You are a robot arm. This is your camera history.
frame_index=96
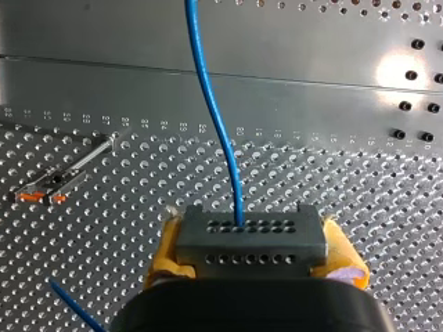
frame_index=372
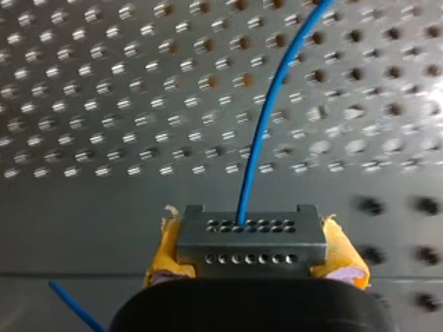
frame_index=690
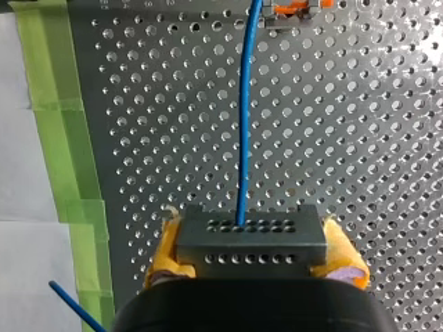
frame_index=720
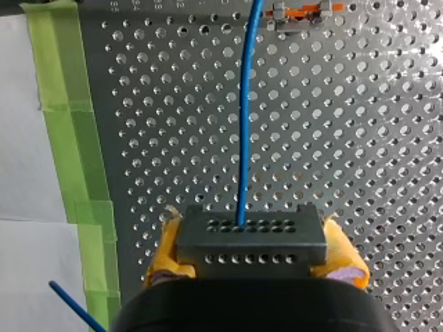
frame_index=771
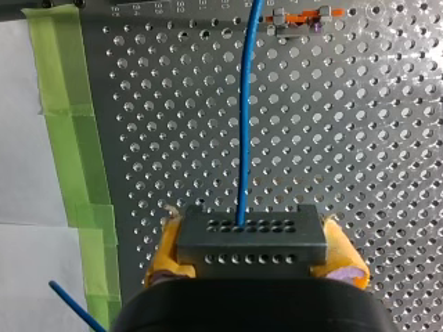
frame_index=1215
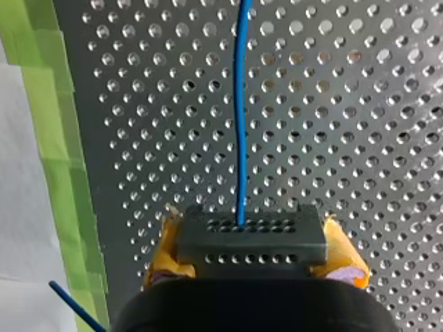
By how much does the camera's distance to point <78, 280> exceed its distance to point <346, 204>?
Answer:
About 9.6 centimetres.
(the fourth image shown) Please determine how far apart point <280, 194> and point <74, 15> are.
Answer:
Estimated: 25.4 centimetres.
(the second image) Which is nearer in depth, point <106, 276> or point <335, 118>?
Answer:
Point <335, 118> is closer to the camera.
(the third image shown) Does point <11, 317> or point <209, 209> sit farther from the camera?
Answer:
Probably point <11, 317>.
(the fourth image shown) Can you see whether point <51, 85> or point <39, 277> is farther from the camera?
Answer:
Point <39, 277> sits farther back.
